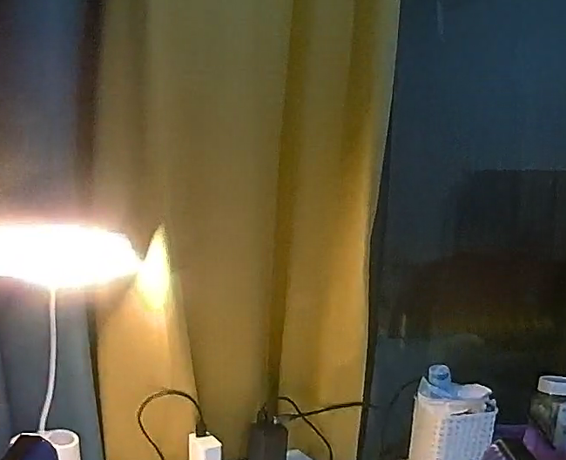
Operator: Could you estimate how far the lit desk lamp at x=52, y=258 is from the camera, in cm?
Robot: 52.9
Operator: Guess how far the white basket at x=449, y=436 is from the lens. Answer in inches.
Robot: 25.1
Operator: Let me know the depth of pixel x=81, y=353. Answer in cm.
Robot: 58.9
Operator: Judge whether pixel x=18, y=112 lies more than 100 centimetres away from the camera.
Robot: No
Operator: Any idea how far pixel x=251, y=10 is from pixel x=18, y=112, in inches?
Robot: 11.5
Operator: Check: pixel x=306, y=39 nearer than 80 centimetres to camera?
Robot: Yes
